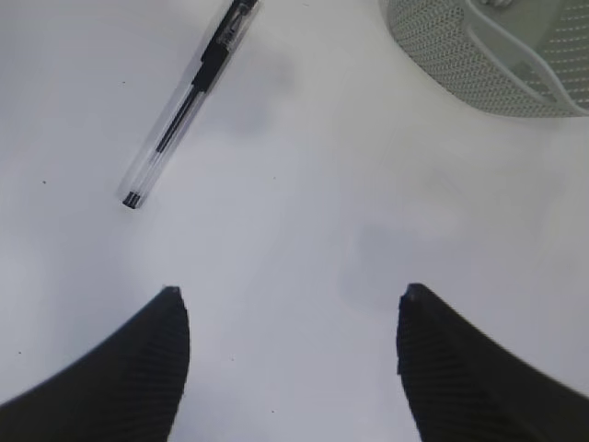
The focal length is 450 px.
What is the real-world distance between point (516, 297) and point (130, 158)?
30.9 cm

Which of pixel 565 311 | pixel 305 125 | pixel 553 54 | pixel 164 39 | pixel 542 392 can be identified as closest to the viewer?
pixel 542 392

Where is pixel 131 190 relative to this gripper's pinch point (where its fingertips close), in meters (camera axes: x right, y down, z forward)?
(-0.097, -0.033, 0.149)

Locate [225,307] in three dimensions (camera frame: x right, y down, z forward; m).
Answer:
(-0.046, 0.067, 0.293)

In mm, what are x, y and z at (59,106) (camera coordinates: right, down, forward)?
(-135, -55, 259)

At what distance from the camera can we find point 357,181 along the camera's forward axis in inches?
12.52

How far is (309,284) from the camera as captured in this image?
1.017 feet

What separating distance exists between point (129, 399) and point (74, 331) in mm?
216

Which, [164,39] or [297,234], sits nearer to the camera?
[164,39]

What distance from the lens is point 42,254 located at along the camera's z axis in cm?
25.9

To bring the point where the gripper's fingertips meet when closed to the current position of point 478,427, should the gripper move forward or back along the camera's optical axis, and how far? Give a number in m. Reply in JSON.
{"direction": "back", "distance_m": 0.046}

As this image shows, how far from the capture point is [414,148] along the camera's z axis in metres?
0.331

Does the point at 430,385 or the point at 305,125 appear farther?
the point at 305,125

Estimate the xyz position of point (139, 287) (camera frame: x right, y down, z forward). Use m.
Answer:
(-0.096, 0.051, 0.276)

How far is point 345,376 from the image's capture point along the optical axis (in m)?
0.321

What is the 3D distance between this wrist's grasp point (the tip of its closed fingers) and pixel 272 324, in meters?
0.191

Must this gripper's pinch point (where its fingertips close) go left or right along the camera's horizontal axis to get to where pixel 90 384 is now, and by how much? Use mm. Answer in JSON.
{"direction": "left", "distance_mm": 32}

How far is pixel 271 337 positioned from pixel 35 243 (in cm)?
15.4

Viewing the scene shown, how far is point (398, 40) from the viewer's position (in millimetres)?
316

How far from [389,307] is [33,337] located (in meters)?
0.229

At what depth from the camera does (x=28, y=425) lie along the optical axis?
0.062m

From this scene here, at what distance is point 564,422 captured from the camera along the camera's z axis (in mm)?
62

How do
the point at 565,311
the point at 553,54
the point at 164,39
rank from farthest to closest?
1. the point at 565,311
2. the point at 553,54
3. the point at 164,39

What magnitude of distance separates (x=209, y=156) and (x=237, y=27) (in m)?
0.082

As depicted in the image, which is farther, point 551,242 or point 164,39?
point 551,242

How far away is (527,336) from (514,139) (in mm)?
160

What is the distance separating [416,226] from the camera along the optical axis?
0.334m
